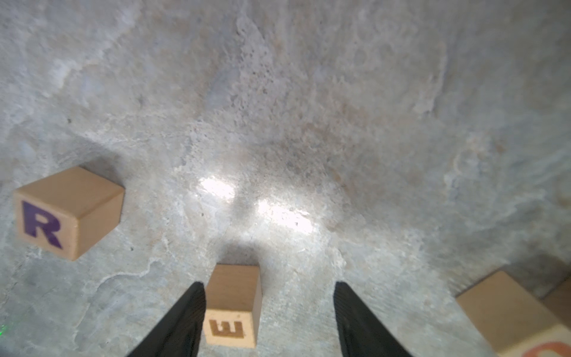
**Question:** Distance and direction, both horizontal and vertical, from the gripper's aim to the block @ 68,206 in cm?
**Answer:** Left by 9.6 cm, up by 3.6 cm.

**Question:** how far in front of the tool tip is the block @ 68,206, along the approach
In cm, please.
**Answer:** 1.4 cm.

